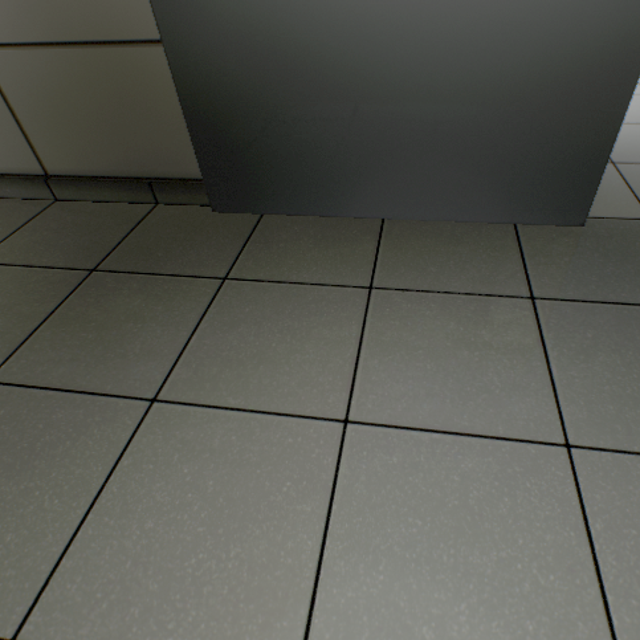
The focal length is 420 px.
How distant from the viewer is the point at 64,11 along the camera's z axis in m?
1.46

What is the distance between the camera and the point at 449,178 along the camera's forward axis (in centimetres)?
148

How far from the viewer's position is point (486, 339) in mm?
1159

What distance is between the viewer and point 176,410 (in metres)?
1.10

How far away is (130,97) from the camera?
162 cm

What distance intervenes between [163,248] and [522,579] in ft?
4.93

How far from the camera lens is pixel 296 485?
3.03 ft

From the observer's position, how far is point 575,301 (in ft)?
4.04

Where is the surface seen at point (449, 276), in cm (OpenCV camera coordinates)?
(43, -15, 137)

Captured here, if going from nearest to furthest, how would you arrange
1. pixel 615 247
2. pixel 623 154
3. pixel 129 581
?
1. pixel 129 581
2. pixel 615 247
3. pixel 623 154

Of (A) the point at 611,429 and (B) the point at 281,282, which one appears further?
(B) the point at 281,282

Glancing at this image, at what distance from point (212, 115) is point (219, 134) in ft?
0.21

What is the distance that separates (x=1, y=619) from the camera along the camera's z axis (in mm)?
814

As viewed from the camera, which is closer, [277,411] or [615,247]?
[277,411]

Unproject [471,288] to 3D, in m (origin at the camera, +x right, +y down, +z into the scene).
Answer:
(0.49, -0.10, 1.32)

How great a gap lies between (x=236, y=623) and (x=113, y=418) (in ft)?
1.89

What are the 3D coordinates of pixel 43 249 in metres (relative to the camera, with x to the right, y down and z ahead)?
(-1.06, -0.27, 1.72)

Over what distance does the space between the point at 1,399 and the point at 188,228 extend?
857 millimetres

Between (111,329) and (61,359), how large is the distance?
0.15 m

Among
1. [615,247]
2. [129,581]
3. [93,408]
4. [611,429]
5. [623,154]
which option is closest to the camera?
[129,581]

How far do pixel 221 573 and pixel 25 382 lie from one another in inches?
31.3

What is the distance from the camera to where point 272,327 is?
4.19ft

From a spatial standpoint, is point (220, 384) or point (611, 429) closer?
point (611, 429)
